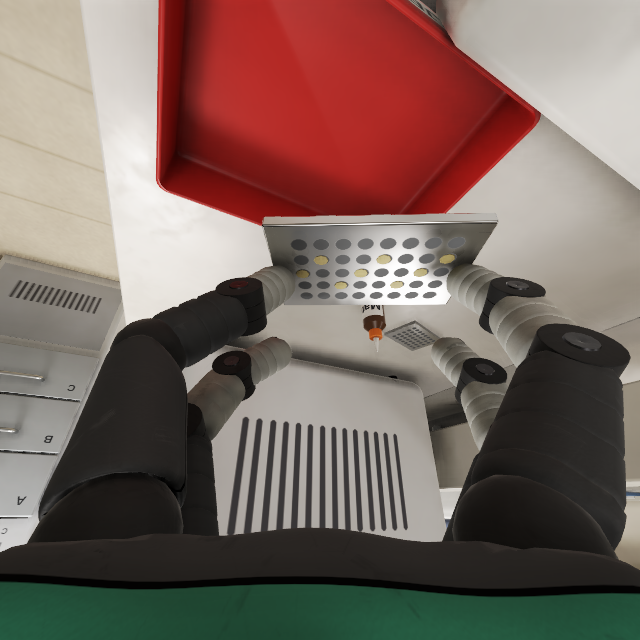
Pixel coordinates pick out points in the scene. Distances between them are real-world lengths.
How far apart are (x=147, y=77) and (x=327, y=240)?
0.616 ft

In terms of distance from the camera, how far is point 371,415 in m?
0.53

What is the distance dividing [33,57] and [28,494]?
1.56 m

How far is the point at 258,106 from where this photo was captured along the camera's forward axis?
203mm

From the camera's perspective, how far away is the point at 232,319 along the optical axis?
9.4 centimetres

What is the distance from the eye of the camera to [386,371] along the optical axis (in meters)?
0.62

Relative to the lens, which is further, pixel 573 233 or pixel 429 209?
pixel 573 233

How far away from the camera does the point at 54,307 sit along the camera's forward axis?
1587mm

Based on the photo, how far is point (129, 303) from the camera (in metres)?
0.41

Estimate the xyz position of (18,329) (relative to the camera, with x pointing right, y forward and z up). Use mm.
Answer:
(-1490, 1475, -47)

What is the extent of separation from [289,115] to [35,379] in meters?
1.81

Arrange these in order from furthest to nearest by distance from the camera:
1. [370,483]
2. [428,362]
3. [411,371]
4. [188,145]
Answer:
[411,371] → [428,362] → [370,483] → [188,145]

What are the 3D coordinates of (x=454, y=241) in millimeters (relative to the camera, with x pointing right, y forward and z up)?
(50, 112, 29)

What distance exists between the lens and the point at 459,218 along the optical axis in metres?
0.10

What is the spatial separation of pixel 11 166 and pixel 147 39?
1582mm

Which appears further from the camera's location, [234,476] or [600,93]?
[234,476]

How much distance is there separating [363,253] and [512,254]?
287mm

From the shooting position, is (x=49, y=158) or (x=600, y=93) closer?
(x=600, y=93)

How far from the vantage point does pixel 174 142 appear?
8.59 inches

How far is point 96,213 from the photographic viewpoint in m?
1.38

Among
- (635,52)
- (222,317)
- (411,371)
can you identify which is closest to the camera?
(222,317)

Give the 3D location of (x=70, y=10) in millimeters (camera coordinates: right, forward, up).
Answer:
(-677, 809, 839)

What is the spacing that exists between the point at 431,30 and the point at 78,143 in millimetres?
1458
